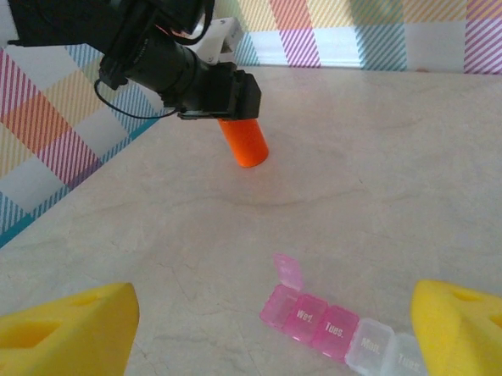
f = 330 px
Q: What 3D move, in the hand's own frame, puts the fingertips on the pink pill organizer @ (x=366, y=344)? Use a full sentence.
A: Seen from the gripper's frame, the fingertips reach the pink pill organizer @ (x=366, y=344) by moving 3.0 inches to the right, 6.4 inches down and 4.2 inches forward.
